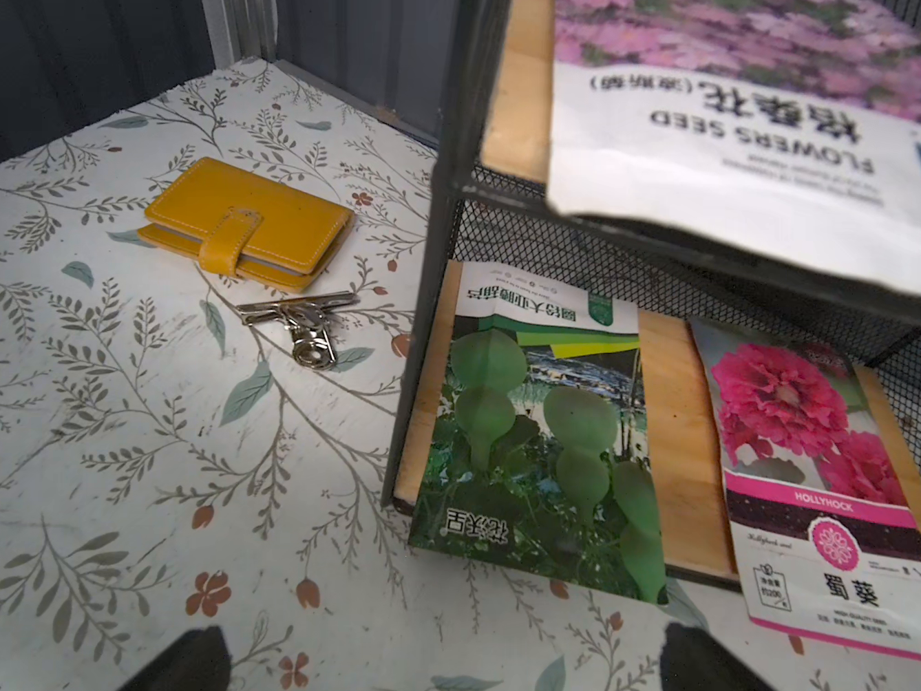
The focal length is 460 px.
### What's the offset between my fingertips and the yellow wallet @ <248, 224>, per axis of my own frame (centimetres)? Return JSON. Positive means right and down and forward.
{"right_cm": -11.2, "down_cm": -4.5, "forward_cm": 22.5}

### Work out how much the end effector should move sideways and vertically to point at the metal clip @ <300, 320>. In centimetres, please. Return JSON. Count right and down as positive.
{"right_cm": -7.8, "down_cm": -0.1}

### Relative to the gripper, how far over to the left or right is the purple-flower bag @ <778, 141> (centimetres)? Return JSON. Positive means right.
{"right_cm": 6.5}

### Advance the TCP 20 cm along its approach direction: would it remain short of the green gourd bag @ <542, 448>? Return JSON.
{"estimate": false}

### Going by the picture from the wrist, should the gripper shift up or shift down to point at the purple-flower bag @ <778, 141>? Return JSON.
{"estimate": "up"}

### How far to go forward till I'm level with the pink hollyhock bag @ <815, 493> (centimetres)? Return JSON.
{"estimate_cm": 13.3}

